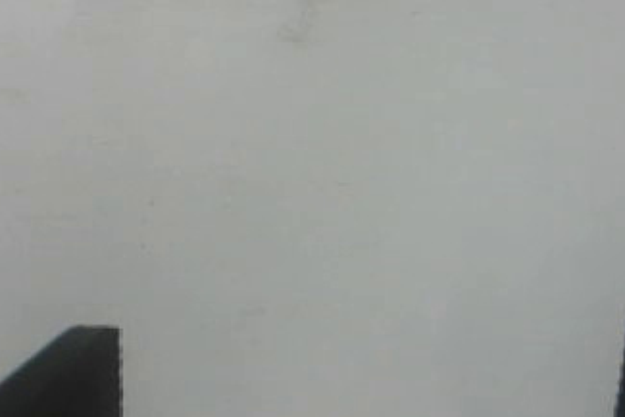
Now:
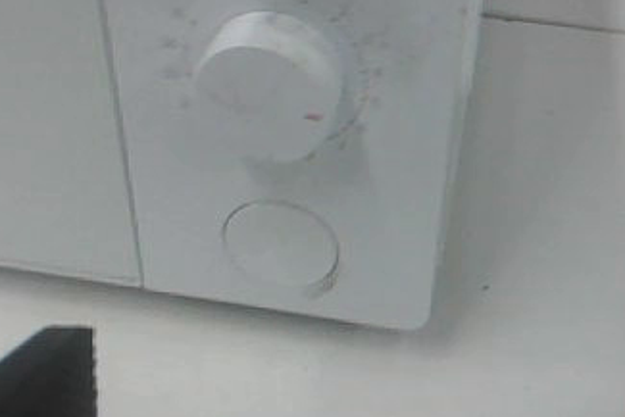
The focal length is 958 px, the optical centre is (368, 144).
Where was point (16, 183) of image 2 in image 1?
out of view
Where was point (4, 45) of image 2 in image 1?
out of view
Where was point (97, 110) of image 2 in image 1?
out of view
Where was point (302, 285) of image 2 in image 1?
out of view
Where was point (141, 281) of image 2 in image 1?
out of view
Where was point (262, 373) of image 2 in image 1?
out of view
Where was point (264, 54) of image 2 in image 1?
out of view
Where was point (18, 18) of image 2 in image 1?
out of view
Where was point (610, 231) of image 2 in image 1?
out of view
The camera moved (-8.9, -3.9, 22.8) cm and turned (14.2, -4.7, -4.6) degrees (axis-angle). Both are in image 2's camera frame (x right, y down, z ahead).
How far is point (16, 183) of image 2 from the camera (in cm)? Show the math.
Match in image 1: out of view, so can't triangulate
Depth by eye: about 29.5 cm
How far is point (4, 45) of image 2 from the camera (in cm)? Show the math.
Match in image 1: out of view, so can't triangulate
Depth by eye: about 26.5 cm
